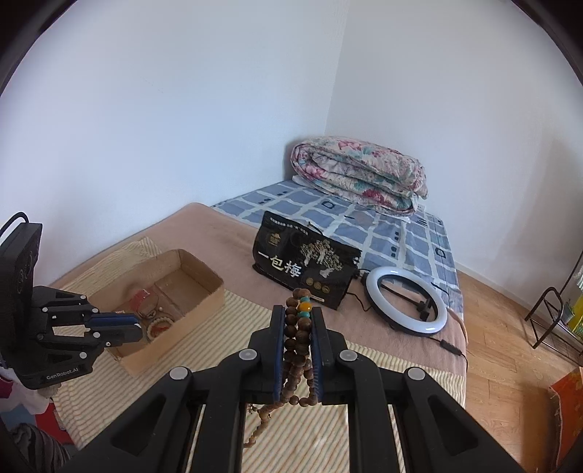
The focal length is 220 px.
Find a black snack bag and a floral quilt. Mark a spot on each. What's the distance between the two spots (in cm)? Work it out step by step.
Black snack bag: pixel (294, 255), depth ~ 49.5 cm
Floral quilt: pixel (383, 179), depth ~ 102.3 cm
Gap across the image ~ 58.7 cm
Depth gap = 102.3 - 49.5 = 52.8 cm
Straight-line distance = sqrt(gap across the image**2 + depth gap**2) = sqrt(58.7**2 + 52.8**2) = 79.0 cm
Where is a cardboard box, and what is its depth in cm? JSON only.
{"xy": [189, 289], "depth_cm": 44.9}
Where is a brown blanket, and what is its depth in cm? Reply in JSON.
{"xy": [211, 235], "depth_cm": 65.0}
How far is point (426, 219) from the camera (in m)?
1.235
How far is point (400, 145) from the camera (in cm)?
127.7
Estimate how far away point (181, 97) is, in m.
0.504
